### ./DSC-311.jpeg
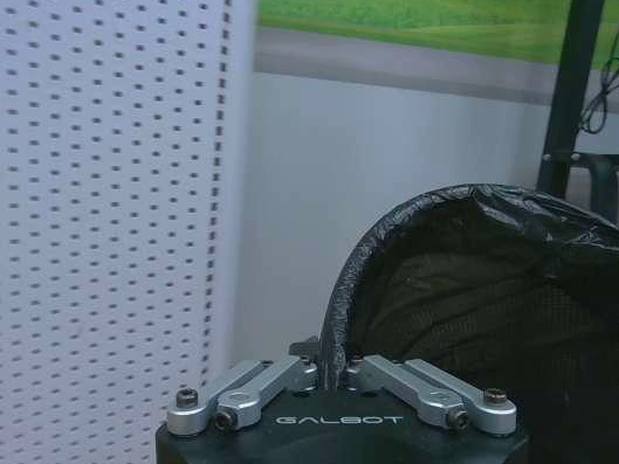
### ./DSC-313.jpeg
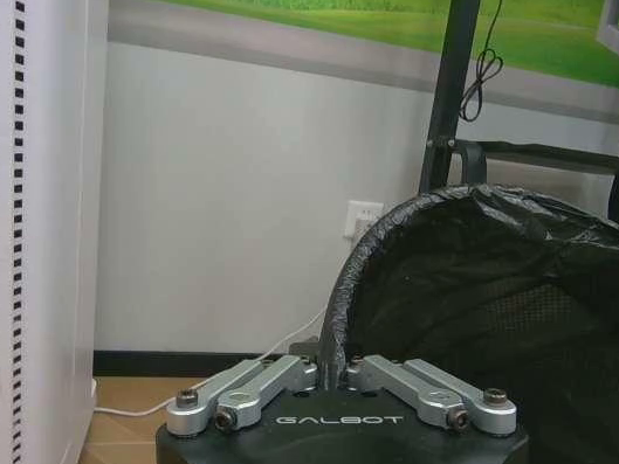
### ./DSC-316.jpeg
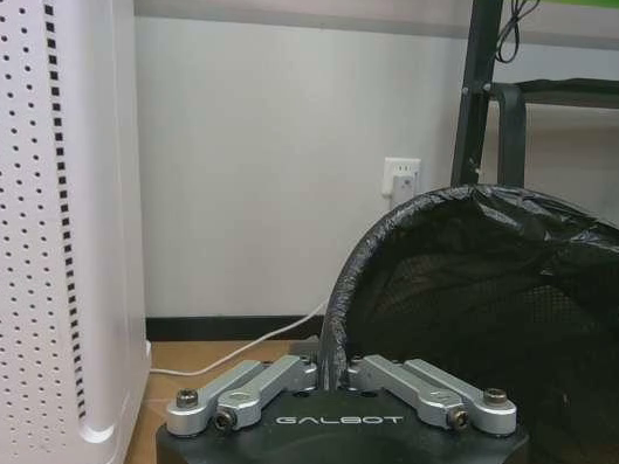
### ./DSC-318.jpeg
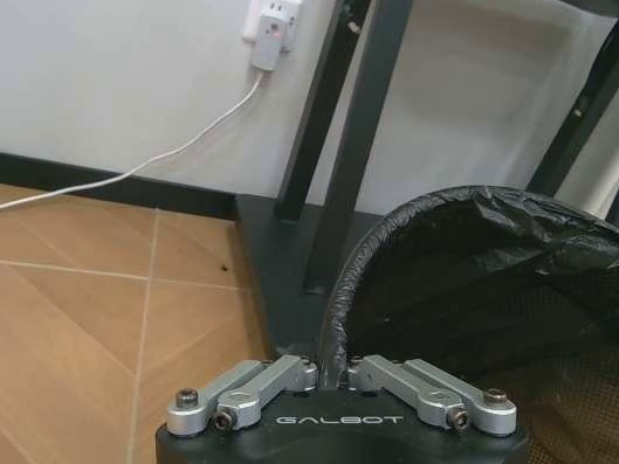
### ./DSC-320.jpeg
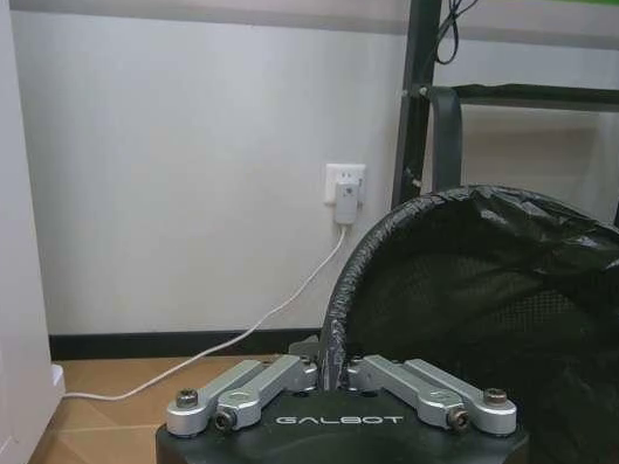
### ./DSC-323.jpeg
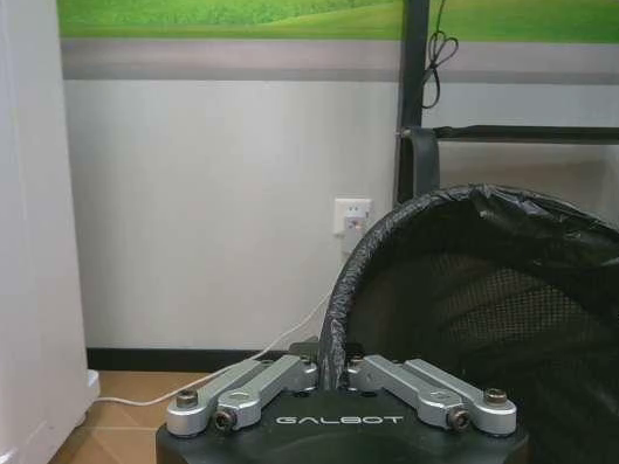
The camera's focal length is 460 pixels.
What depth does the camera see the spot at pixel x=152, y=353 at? 1114mm
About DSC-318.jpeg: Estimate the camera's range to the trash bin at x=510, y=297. 262mm
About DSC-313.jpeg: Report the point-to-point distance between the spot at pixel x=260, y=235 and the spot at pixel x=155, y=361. 362mm
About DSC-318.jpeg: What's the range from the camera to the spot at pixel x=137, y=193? 891mm
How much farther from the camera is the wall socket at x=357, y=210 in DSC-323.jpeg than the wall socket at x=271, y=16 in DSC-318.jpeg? 285mm
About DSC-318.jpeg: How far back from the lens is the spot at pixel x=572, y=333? 257mm
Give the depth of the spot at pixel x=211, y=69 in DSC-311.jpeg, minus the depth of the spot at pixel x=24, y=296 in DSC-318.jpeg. -194mm
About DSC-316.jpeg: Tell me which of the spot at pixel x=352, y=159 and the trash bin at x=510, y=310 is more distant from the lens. The spot at pixel x=352, y=159
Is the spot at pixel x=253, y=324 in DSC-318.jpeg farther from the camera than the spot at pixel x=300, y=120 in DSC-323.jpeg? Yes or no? No
